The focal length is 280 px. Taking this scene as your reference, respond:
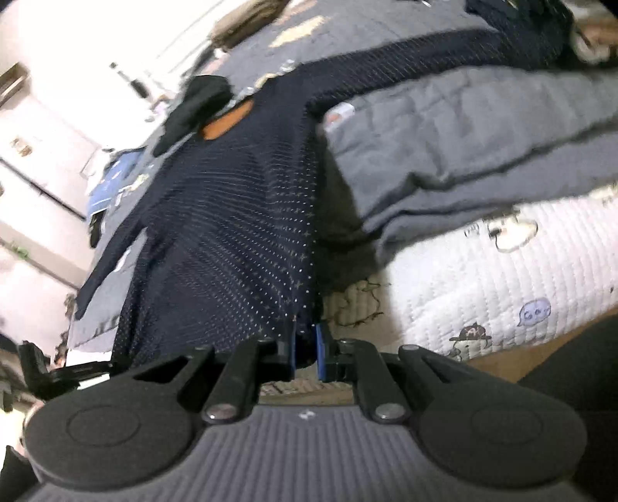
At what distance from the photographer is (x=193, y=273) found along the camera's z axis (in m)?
0.34

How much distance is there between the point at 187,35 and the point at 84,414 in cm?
214.5

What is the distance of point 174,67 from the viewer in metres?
1.56

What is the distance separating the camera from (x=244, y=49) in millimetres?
1038

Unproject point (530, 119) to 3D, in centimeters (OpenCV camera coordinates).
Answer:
(21.9, -13.6, 19.1)

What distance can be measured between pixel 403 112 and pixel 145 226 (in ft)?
1.73

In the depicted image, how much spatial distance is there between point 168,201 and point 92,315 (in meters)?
0.39

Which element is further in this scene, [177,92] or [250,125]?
[177,92]

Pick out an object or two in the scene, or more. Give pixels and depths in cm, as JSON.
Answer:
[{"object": "grey quilted blanket", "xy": [464, 128], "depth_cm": 23.5}, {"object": "white printed mattress cover", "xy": [483, 278], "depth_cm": 19.5}]

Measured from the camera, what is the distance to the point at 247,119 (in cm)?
49.9

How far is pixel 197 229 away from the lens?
38.7 centimetres

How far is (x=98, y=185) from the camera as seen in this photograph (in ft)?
3.61

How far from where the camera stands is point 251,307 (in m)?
0.22

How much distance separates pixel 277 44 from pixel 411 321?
100.0cm

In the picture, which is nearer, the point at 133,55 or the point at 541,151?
the point at 541,151

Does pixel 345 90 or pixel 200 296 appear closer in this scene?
pixel 200 296

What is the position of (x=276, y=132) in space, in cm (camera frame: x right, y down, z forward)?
(-4.3, -18.6, 39.2)

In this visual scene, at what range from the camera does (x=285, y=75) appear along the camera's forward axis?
0.51 m
